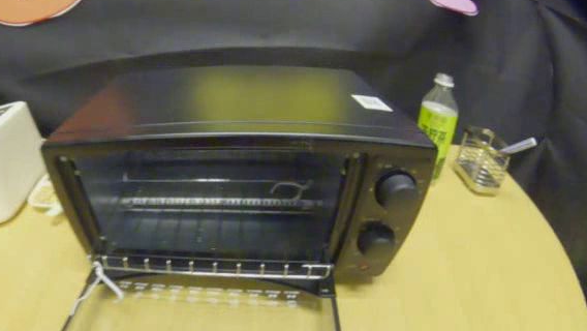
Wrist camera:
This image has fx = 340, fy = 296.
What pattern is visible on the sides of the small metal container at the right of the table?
The sides of the container have an open grid pattern.

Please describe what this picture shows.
The picture shows a black toaster oven with its door open on a light wooden table, with a bottle bearing a green label and a small metal basket to its right, in front of a dark fabric backdrop.

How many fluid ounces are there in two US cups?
There are 16 US fluid ounces in two US cups.

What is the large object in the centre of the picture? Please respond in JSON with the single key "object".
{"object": "toaster oven"}

Camera-to-green bottle at (438, 124) range? Give it in centimeters. Reply in plain English.
I'd say 48.0 cm.

